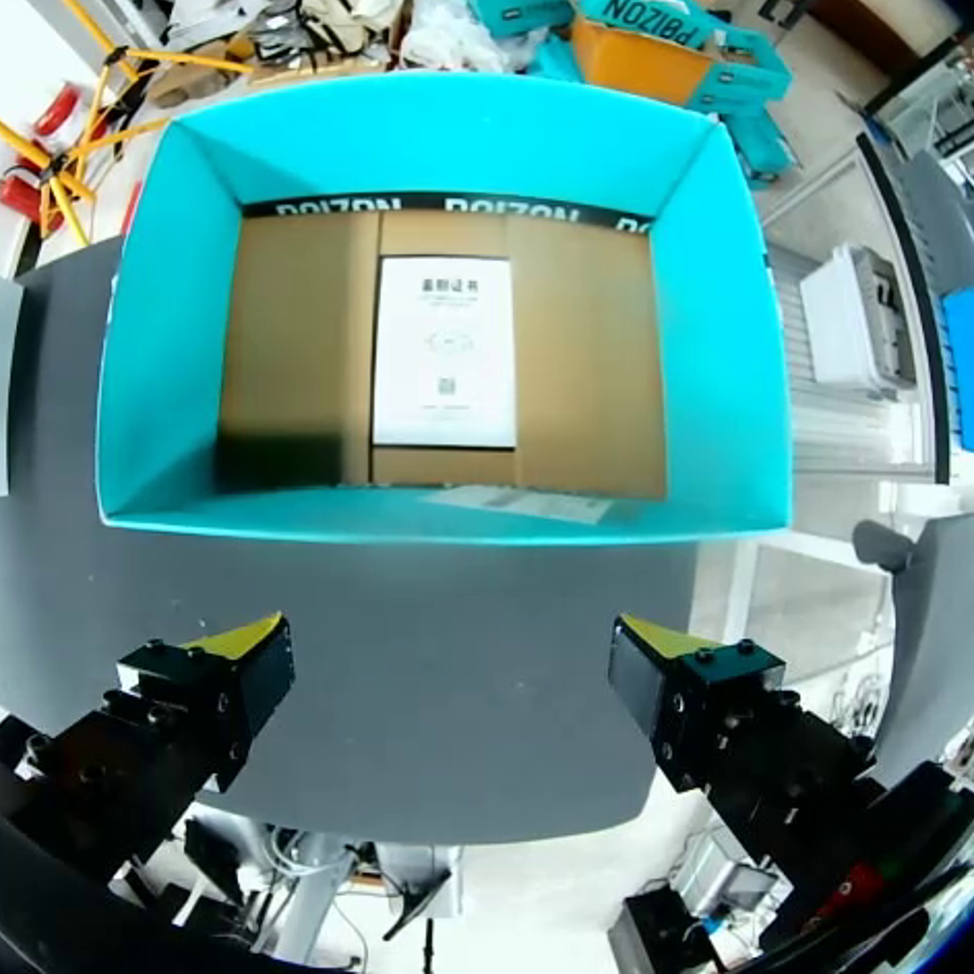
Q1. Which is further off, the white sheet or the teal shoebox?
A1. The white sheet

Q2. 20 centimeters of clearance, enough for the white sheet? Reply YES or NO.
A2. YES

